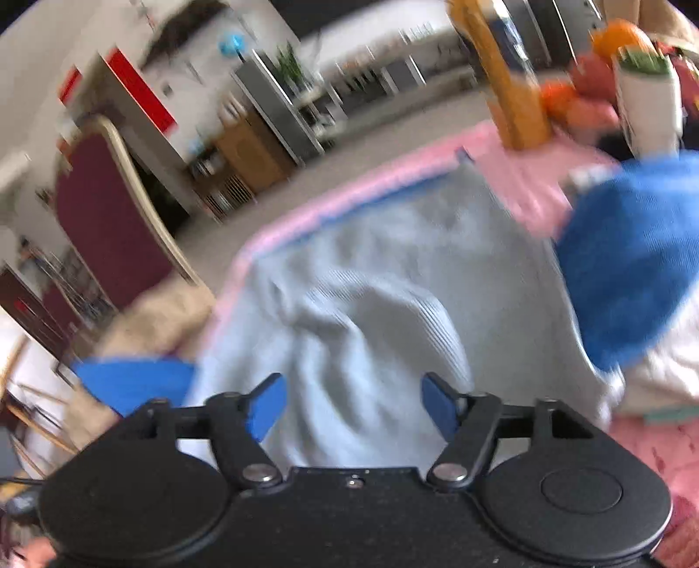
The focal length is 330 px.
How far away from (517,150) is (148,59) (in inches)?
105.93

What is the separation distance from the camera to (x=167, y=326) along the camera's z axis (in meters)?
0.515

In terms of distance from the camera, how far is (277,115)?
2.014 metres

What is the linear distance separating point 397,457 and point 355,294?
0.173 metres

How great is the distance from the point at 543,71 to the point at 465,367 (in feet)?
7.797

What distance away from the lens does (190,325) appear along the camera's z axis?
53.8 centimetres

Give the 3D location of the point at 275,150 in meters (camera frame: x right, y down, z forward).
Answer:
(-0.598, -1.125, 2.156)

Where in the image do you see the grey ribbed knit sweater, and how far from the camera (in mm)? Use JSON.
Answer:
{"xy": [392, 306], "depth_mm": 307}

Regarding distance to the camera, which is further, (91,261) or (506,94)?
(91,261)

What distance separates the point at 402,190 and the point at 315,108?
2.023 m

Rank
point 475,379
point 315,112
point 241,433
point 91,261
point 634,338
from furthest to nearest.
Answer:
1. point 315,112
2. point 91,261
3. point 475,379
4. point 634,338
5. point 241,433

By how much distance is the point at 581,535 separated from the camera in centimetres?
3.5

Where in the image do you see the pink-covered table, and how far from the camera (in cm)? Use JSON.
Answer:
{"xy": [515, 174], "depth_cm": 38.9}

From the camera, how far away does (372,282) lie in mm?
333

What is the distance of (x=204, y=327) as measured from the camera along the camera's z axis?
0.562 m

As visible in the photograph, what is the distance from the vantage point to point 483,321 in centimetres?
25.8

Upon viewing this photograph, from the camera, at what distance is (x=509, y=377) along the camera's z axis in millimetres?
214

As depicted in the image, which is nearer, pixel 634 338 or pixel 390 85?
pixel 634 338

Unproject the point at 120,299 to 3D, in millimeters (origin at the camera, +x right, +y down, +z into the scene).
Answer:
(-616, -13, 694)
